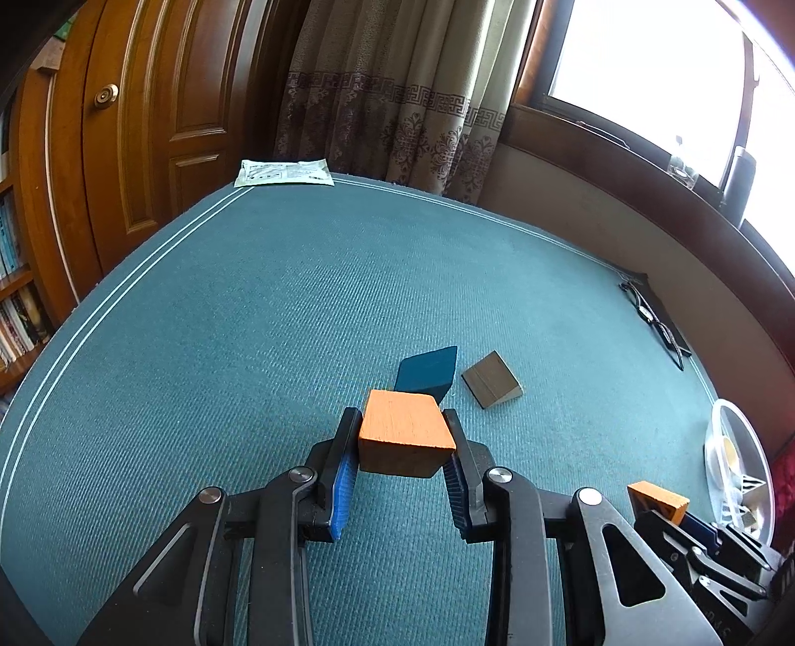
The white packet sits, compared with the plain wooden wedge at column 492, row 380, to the left in the photo.
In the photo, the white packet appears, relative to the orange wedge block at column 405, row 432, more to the left.
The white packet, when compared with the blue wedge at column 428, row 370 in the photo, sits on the left.
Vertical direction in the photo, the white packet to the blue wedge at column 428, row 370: down.
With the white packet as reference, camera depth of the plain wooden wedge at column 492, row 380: closer.
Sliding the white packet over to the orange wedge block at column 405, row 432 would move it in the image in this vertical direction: down.
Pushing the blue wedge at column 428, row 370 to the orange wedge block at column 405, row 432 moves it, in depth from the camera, closer
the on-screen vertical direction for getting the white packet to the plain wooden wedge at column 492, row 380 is down
